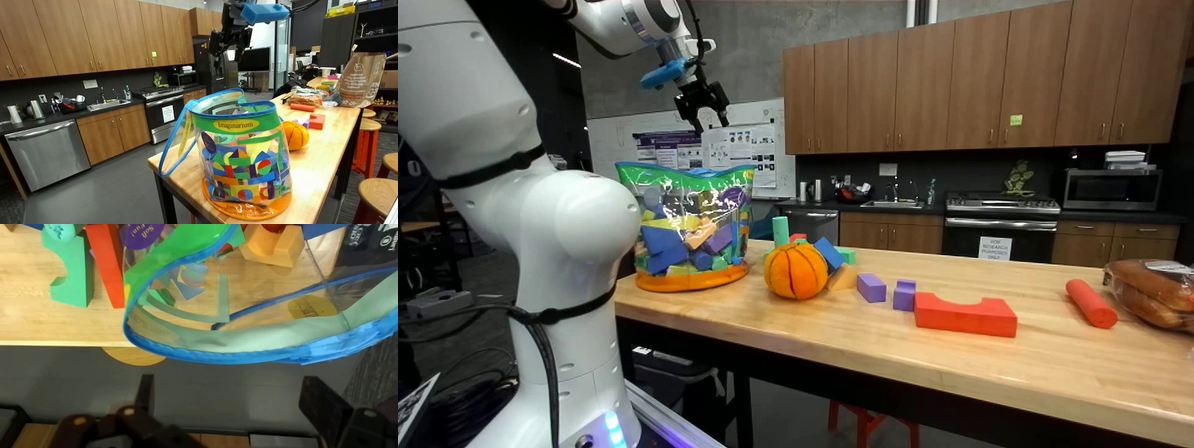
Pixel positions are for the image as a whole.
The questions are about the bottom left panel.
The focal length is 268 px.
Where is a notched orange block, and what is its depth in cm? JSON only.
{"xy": [287, 246], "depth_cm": 33.0}
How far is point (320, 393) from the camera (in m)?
0.139
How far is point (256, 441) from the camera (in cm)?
233.7
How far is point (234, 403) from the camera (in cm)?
215.0
